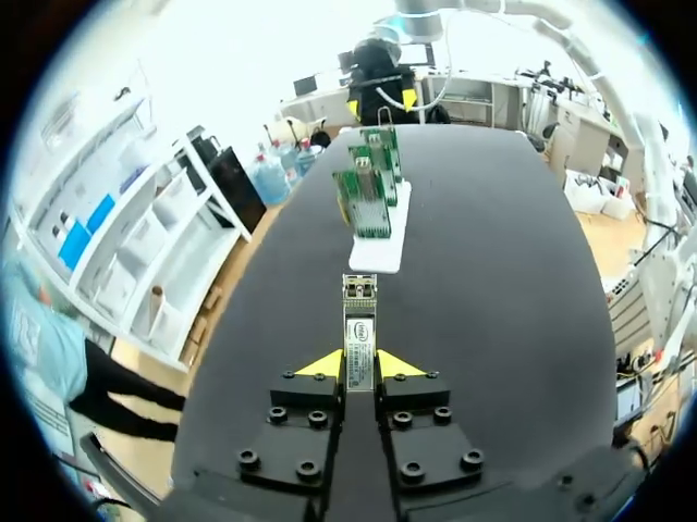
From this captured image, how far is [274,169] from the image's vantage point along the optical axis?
5.714 feet

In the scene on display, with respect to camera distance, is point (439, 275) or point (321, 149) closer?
point (439, 275)

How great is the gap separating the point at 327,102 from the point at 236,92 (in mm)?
1449

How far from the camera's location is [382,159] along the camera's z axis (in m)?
0.314

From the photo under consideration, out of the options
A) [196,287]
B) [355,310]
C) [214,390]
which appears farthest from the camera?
[196,287]

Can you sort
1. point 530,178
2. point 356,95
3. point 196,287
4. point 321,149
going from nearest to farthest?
point 356,95, point 530,178, point 196,287, point 321,149

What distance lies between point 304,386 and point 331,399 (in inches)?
0.48

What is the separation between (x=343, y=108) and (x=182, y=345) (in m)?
3.344

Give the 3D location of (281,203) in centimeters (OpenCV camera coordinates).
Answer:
(-70.9, -56.6, 195.3)

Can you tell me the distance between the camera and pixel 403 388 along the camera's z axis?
7.6 centimetres

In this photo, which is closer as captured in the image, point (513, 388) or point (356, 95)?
point (513, 388)

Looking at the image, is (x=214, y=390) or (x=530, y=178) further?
(x=530, y=178)

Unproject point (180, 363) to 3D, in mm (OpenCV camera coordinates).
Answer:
(-1149, 629, 1034)

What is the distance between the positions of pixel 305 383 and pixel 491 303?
0.282m

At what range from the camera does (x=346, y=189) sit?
11.24 inches

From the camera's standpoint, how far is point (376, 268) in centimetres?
35.2

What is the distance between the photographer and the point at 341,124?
294.9cm

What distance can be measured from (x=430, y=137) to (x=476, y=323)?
0.589 meters

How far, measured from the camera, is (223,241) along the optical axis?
5.047ft

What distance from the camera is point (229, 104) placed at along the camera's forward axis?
5.204 feet

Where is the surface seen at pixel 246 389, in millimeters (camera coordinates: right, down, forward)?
(-164, 180, 269)

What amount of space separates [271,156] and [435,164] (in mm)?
1822

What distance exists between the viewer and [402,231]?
1.270 ft
